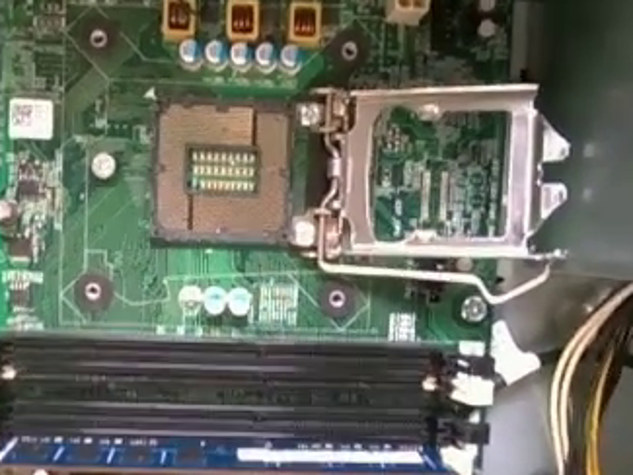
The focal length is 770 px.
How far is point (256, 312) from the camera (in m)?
0.239
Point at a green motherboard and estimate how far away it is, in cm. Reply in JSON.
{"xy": [78, 234], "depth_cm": 23.4}
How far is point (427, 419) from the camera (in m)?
0.238
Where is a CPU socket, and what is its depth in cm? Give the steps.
Position in the image: (228, 172)
Endpoints: (220, 242), (224, 105)
Size in the image = √((224 − 220)² + (242 − 105)²) = 137 px
Actual size ≈ 4.1 cm
Distance from the camera = focal length × actual size ÷ size in the image = 770 × 4.1 ÷ 137 = 23.0 cm
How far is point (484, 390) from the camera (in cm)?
22.7
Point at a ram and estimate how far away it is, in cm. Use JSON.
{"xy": [223, 454], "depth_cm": 22.4}
